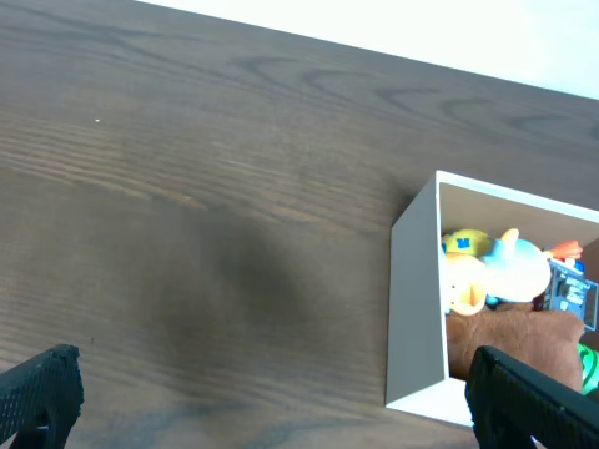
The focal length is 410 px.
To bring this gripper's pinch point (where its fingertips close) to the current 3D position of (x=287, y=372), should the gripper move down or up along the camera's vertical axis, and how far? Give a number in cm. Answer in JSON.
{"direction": "down", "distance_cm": 9.2}

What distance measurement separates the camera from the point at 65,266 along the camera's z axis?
0.348 meters

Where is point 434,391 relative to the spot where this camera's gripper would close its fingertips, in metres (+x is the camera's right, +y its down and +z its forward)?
(0.101, 0.081, 0.191)

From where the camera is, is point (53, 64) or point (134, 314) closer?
point (134, 314)

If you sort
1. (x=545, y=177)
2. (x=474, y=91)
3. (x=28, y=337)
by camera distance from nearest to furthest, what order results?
(x=28, y=337) → (x=545, y=177) → (x=474, y=91)

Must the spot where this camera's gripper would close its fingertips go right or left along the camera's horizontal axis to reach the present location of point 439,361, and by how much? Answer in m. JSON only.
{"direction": "right", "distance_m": 0.101}

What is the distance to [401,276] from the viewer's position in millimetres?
388

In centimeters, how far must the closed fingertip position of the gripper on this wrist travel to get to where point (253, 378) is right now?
25.9

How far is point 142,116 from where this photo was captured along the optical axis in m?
0.463

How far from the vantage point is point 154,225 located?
1.281 feet

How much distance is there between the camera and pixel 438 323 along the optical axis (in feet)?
0.951

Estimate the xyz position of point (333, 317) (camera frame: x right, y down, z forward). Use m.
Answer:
(0.031, 0.087, 0.381)

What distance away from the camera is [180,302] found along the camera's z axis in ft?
1.164

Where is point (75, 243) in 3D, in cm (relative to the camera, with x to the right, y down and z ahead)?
(-20.9, 1.8, 36.1)

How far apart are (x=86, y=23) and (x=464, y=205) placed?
536 millimetres

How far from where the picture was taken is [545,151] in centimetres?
58.6

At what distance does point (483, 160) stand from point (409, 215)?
0.689 ft

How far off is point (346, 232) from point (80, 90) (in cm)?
35.5

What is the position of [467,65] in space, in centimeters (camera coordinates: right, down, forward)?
(25.6, -24.4, 64.0)

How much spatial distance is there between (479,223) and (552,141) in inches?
11.25

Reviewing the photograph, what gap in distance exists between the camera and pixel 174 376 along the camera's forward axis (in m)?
0.321

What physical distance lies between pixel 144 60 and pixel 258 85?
6.05 inches

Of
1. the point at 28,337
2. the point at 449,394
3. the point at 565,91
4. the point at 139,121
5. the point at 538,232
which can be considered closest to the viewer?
the point at 449,394

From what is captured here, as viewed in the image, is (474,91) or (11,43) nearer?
(11,43)

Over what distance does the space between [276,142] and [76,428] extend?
348 mm

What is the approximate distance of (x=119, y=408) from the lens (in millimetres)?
299
